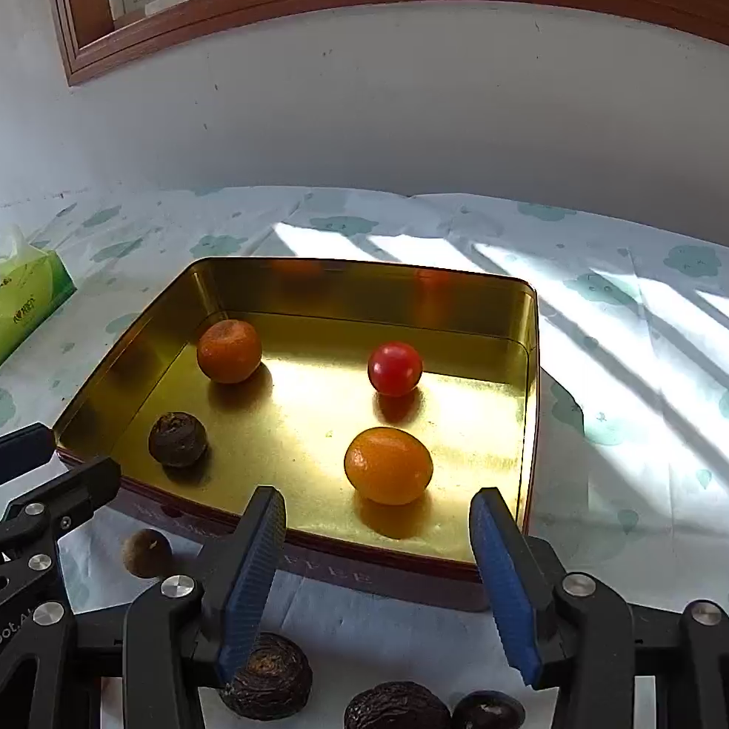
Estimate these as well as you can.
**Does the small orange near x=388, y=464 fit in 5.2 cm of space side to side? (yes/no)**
yes

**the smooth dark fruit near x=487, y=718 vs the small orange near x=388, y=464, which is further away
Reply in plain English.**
The small orange, it's more distant.

